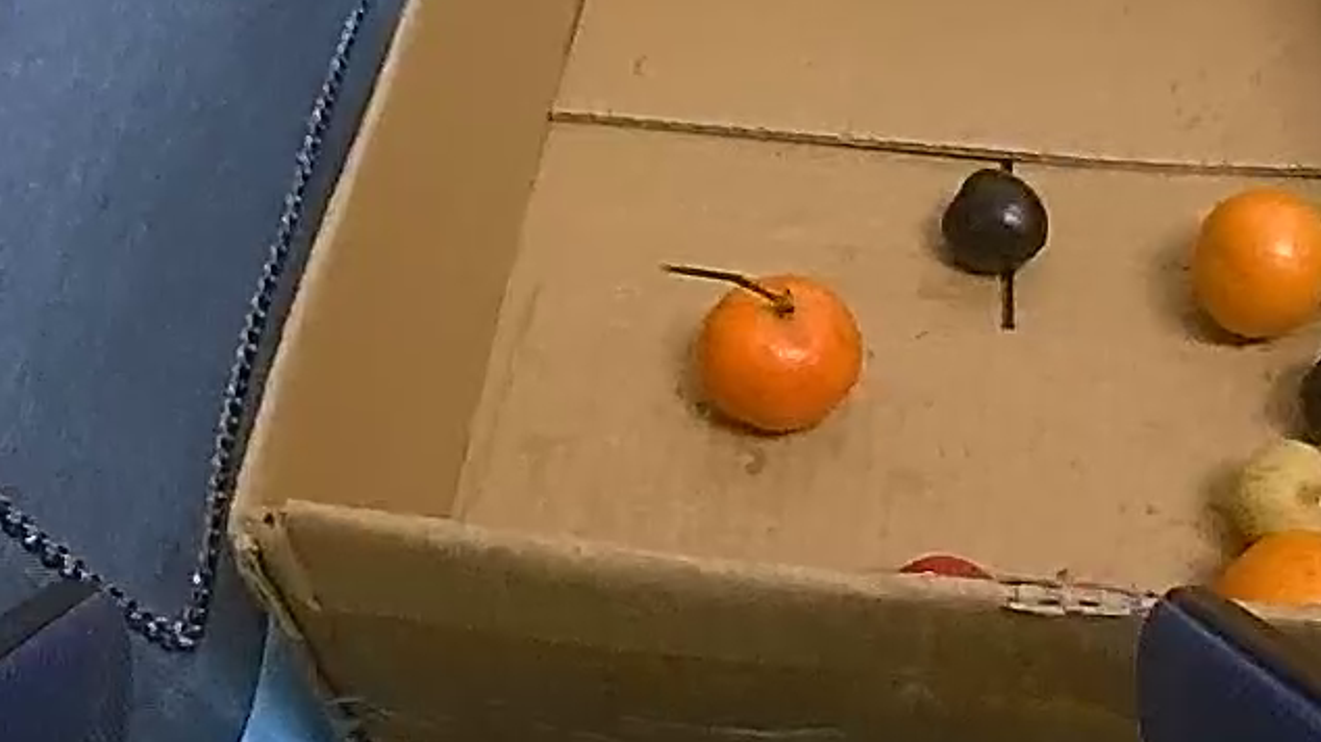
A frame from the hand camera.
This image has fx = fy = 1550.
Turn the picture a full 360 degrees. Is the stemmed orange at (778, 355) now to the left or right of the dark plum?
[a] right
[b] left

[b]

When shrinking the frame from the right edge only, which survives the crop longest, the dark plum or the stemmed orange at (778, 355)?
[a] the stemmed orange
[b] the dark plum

[a]

